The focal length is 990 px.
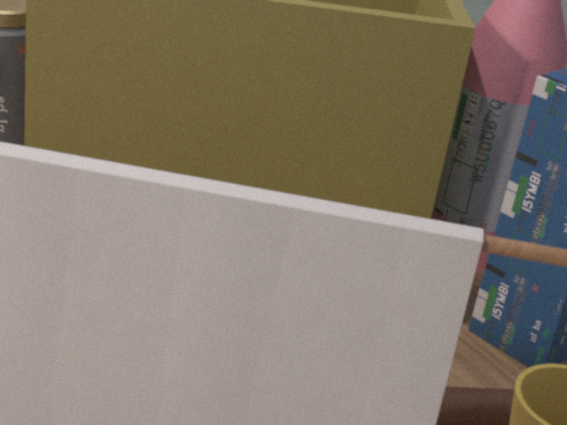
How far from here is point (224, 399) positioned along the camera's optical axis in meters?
0.40

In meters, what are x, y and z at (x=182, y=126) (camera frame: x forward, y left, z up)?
(0.697, 0.071, 0.061)

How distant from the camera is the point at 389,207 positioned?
0.72 meters

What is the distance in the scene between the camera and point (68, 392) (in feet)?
1.34

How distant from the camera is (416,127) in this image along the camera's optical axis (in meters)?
0.69

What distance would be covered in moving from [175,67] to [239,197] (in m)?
0.33

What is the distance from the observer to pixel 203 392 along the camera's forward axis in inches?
15.74

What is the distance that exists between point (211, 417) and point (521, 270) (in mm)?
348

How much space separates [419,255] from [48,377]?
6.42 inches

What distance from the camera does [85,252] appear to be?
380 mm

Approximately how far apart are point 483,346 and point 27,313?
1.364ft

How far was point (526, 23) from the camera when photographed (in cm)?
72.8

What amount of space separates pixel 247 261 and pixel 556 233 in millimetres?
349

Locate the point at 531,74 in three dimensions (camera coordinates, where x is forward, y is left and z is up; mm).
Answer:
(735, -184, 102)

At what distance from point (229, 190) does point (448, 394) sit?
1.029ft

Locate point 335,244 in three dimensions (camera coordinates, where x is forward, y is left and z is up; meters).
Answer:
(0.365, -0.019, -0.012)

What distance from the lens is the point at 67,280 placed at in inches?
15.22

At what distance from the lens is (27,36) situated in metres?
0.67
